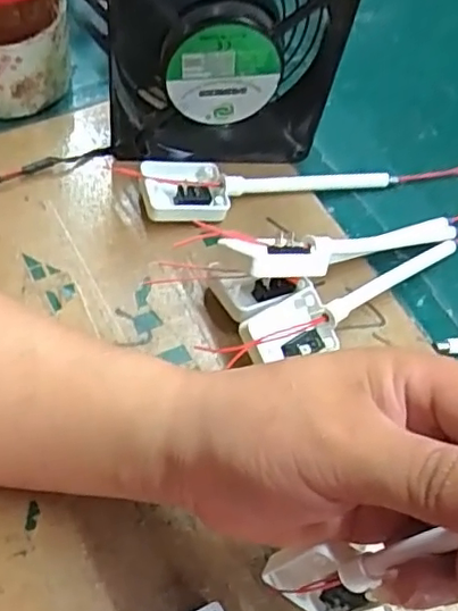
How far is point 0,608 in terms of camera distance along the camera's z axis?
0.834 ft

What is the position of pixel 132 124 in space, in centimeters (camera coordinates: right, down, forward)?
(-5.9, -10.4, 39.3)

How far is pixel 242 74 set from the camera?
361 mm

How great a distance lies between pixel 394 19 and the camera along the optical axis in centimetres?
50.1

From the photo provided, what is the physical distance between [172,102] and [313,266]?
0.12 metres

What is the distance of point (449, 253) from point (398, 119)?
0.356ft

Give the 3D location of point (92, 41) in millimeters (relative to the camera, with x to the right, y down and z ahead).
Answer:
(-96, -178, 461)

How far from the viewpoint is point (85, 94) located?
434mm

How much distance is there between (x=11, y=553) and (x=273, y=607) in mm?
119

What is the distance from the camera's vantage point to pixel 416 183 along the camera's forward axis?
426 mm

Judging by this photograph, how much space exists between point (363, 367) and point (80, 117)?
0.28m

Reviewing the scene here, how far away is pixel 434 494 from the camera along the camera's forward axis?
178 mm

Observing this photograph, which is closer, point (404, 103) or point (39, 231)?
point (39, 231)

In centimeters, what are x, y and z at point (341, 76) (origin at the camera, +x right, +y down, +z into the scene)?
(7.1, -14.7, 46.2)

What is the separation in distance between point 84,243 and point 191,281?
2.65 inches

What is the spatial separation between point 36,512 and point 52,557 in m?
0.02

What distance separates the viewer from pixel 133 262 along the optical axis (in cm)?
36.4

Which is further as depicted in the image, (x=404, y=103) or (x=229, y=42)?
(x=404, y=103)

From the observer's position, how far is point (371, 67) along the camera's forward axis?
475 mm

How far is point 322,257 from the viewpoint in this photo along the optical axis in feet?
1.11
